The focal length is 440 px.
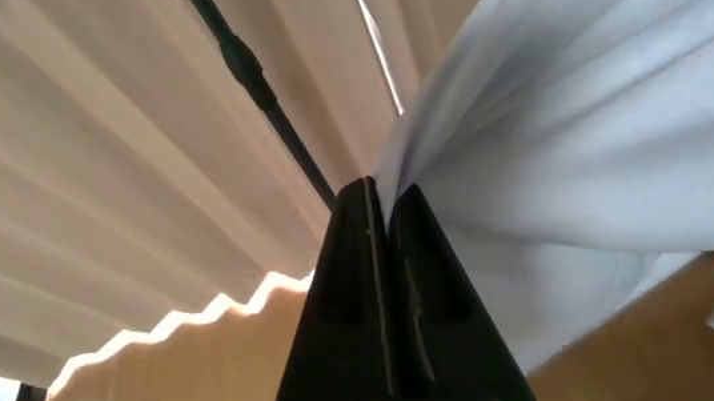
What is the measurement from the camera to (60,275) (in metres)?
1.037

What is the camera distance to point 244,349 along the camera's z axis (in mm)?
1258

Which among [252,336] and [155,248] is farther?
[252,336]

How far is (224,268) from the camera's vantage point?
46.35 inches

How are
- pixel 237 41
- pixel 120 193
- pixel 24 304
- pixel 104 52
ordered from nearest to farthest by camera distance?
pixel 237 41
pixel 104 52
pixel 120 193
pixel 24 304

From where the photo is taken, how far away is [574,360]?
0.954 metres

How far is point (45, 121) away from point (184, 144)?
221 mm

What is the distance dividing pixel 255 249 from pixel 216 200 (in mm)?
246

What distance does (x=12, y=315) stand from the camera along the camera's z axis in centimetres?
113.0

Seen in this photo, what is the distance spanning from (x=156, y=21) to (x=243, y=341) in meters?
0.930

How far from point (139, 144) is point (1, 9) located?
28.4cm

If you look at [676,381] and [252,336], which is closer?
[676,381]

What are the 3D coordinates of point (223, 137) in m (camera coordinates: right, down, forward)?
(-0.255, -0.119, 0.825)

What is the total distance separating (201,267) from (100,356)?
64.3 centimetres

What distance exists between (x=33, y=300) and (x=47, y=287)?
8.3 cm

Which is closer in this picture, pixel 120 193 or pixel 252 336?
pixel 120 193

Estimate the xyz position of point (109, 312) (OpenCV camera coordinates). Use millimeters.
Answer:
(-712, 323, 1224)

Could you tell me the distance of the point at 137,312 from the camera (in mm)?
1260

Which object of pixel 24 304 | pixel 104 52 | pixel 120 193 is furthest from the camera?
pixel 24 304

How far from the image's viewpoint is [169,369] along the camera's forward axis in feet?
4.288

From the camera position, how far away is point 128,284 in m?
1.131

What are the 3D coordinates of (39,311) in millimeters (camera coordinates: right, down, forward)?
(-859, 299, 1139)

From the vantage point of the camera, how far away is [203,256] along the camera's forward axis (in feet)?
3.629
